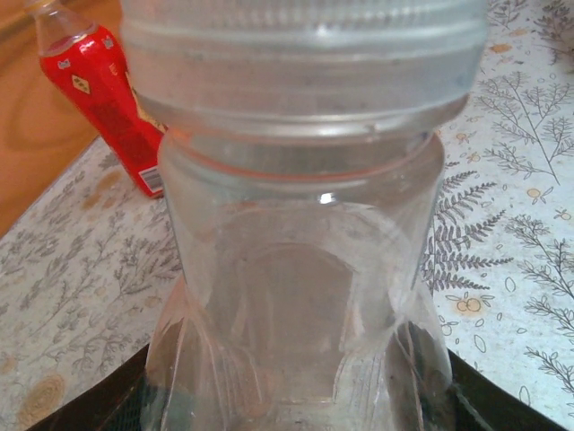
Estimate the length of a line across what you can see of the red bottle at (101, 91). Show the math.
Real span ≈ 5.8 cm
Endpoints: (79, 110), (126, 71)
Span in pixels = √((126 − 79)² + (110 − 71)²) = 61 px
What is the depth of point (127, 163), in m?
0.37
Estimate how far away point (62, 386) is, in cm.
27.3
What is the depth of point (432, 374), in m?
0.07
